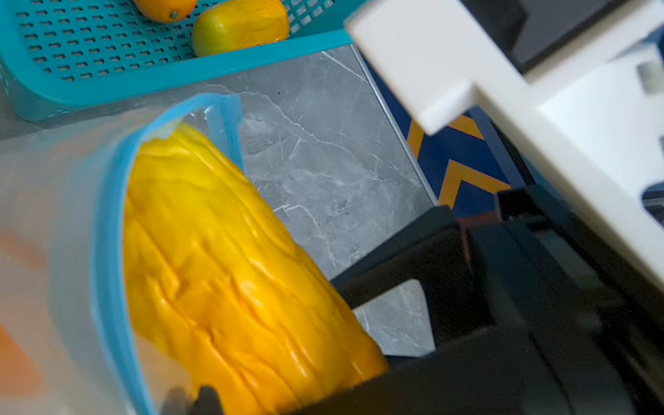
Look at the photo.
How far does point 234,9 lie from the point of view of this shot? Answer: 392 millimeters
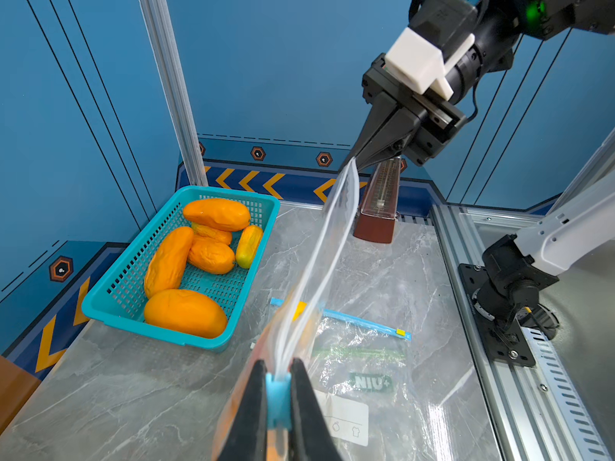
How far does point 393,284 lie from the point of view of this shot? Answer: 584 millimeters
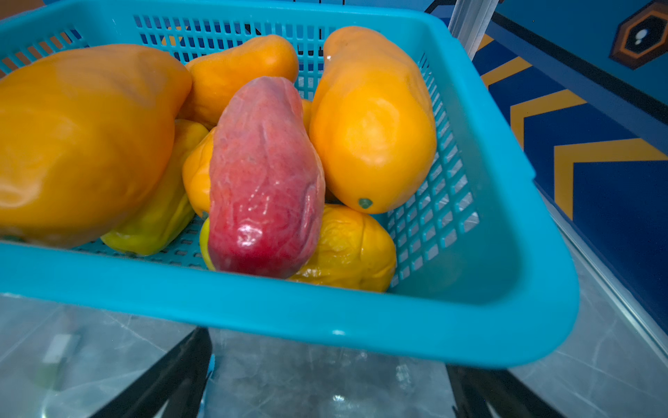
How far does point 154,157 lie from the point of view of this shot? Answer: 126 millimeters
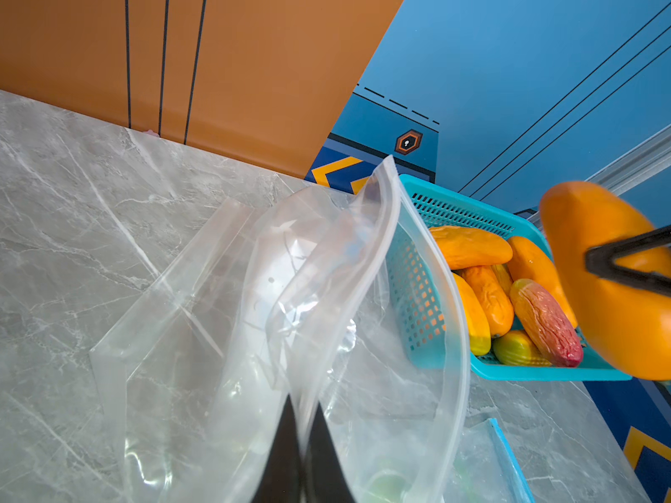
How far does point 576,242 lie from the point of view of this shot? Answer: 247 millimeters
